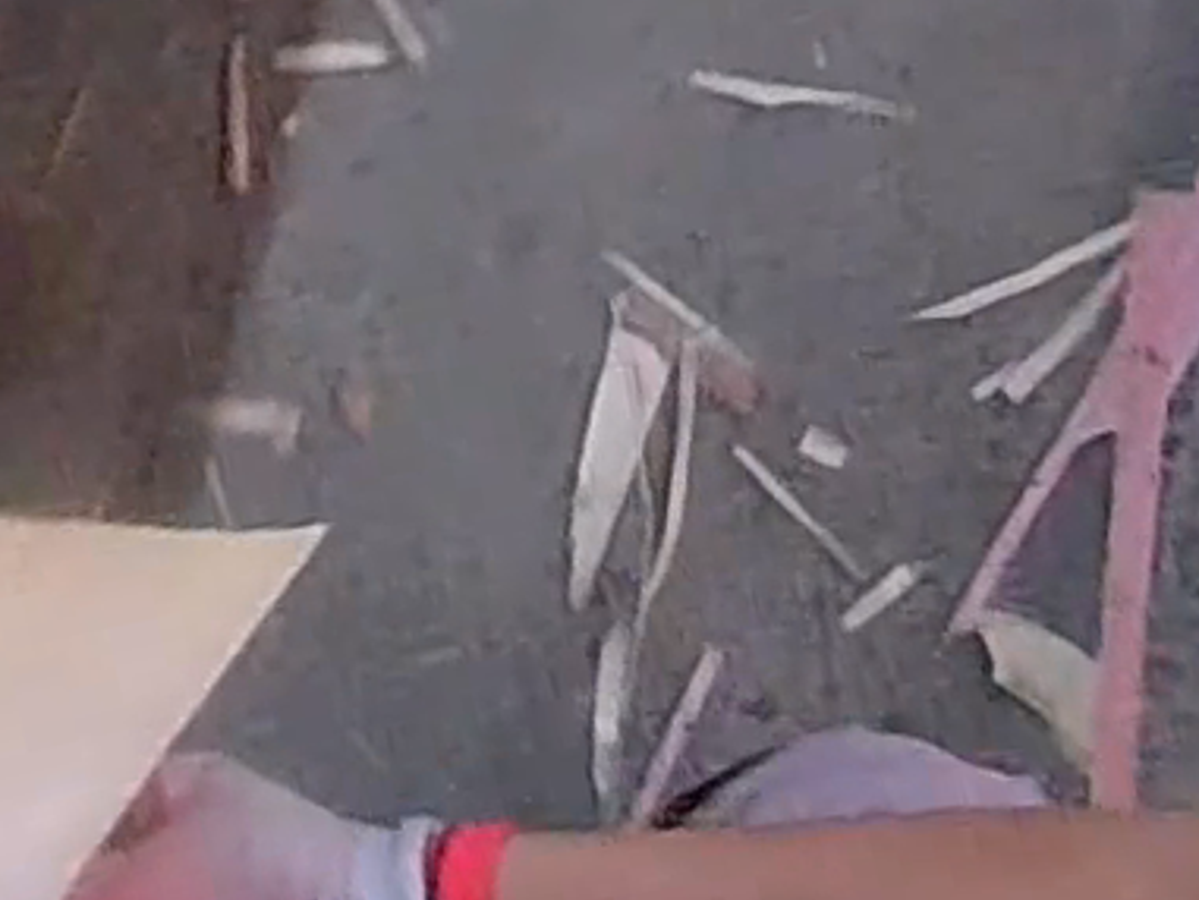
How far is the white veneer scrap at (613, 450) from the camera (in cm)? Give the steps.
Edges: (630, 298), (568, 598)
Actual size ≈ 25.1 cm
Apparent size = √((630 - 568)² + (598 - 298)²) = 306 px
Focal length ≈ 1870 px
Depth = focal length × actual size / apparent size = 1870 × 25.1 / 306 = 153.4 cm
